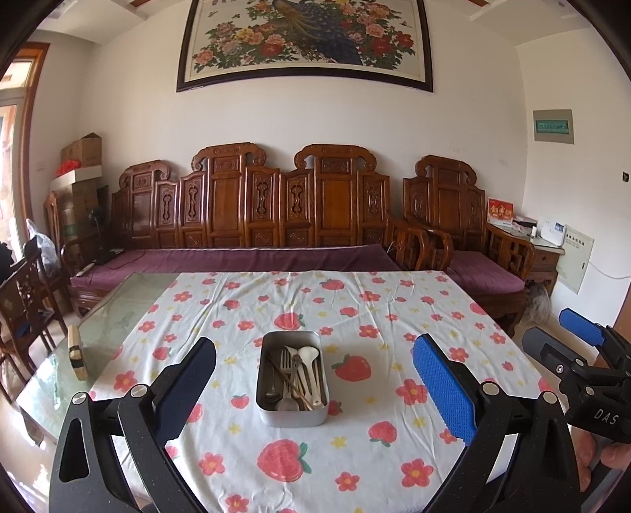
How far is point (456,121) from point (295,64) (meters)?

1.18 meters

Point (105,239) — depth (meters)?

1.35 meters

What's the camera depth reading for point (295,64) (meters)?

1.24 meters

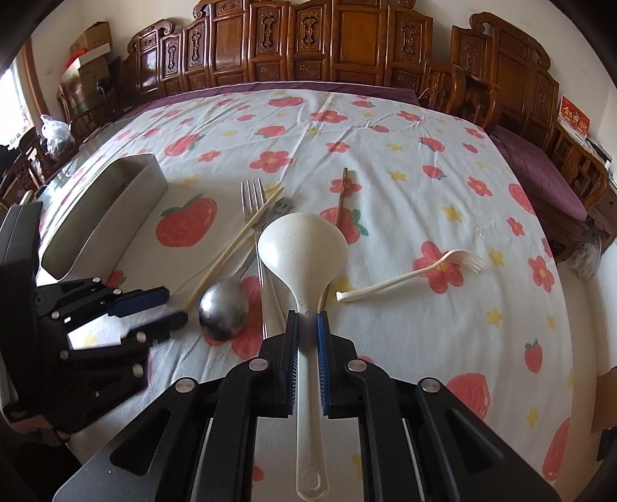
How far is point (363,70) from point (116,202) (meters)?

1.15 meters

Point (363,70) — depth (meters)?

0.83 meters

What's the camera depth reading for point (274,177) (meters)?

0.27 meters

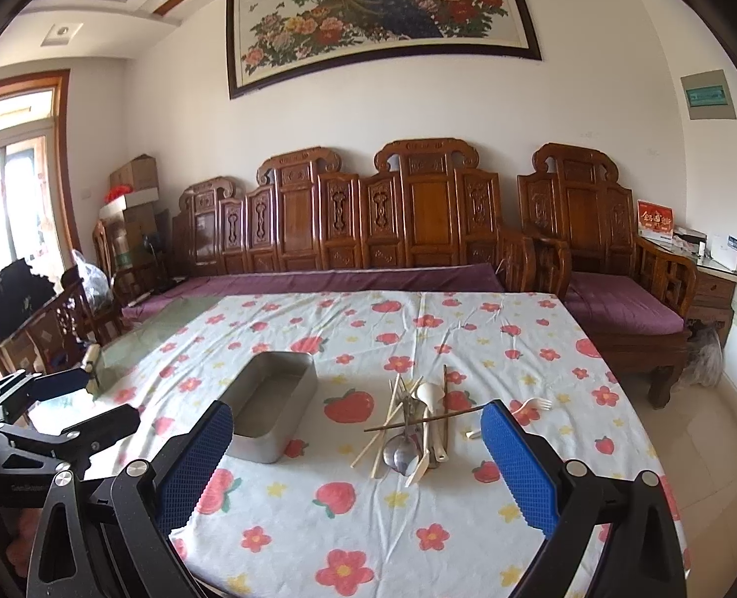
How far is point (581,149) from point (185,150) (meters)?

2.40 meters

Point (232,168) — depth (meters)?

1.64 meters

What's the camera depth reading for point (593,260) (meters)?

1.20 meters

